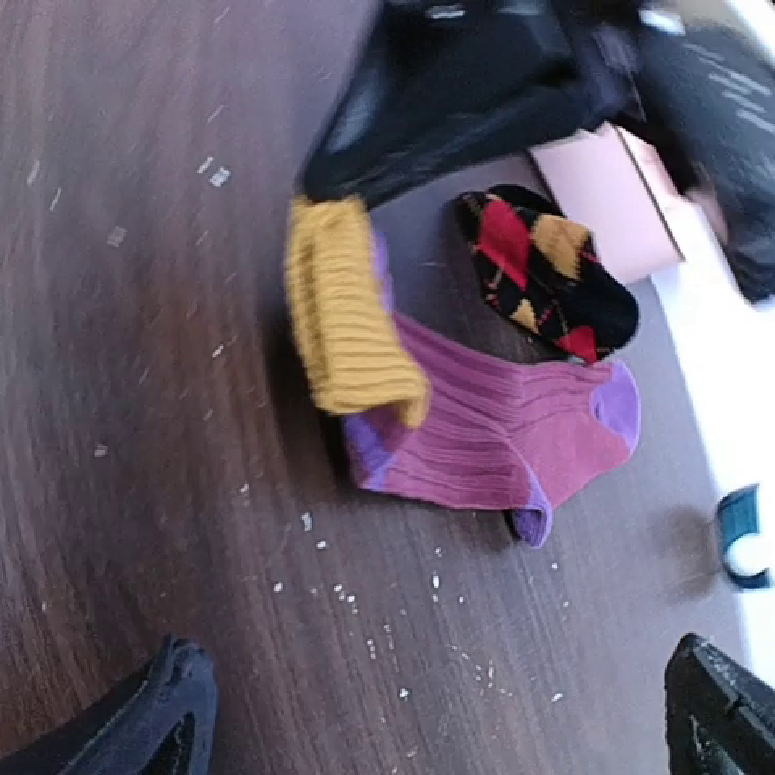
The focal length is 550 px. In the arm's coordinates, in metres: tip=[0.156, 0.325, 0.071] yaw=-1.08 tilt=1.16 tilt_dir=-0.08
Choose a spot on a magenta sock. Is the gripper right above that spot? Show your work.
Magenta sock: at (512, 436)
Going straight down, the gripper lands at: (243, 658)
Error right in the image ≈ 0.134 m
Error up in the image ≈ 0.103 m
Image right, in the arm's axes = (cos(yaw), sin(yaw)) = (cos(-1.08), sin(-1.08)) = (0.471, -0.882)
Image up, in the arm's axes = (-sin(yaw), cos(yaw)) = (0.882, 0.471)
Move = error right × image right + error up × image up = 0.134 × (0.471, -0.882) + 0.103 × (0.882, 0.471) = (0.154, -0.070) m
Goal = tip + move = (0.156, 0.325) + (0.154, -0.070) = (0.310, 0.255) m
Length of the move = √(0.154² + (-0.070)²) = 0.169 m
Lined up (within 0.02 m)? 0.169 ≥ 0.02, so no
